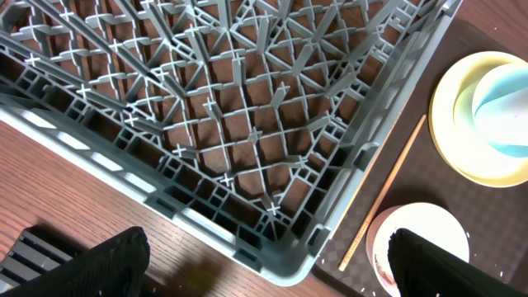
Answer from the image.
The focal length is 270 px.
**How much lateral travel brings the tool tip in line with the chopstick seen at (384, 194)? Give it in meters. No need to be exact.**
right 0.16 m

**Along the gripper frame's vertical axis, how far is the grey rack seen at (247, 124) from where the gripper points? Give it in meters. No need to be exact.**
down 0.05 m

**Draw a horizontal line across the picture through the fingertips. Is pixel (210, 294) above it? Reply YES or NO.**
NO

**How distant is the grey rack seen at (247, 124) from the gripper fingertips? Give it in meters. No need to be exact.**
0.26 m

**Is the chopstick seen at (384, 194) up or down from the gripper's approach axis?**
down

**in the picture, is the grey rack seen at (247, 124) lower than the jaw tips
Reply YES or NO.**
NO

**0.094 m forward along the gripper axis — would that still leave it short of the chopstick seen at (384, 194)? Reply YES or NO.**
YES

